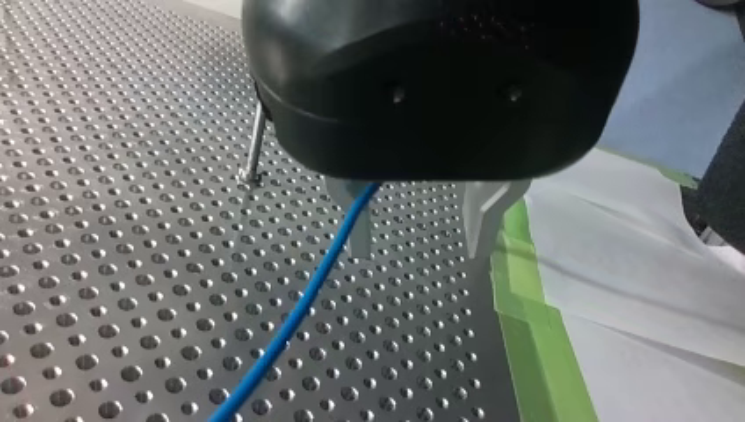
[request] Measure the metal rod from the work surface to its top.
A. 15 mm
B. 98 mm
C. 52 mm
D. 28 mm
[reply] C.
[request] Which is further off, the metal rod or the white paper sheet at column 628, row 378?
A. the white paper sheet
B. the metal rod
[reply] B.
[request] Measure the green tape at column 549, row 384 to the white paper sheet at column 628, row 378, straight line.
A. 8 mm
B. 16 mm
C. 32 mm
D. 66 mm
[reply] D.
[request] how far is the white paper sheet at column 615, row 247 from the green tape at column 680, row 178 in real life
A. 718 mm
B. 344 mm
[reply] B.
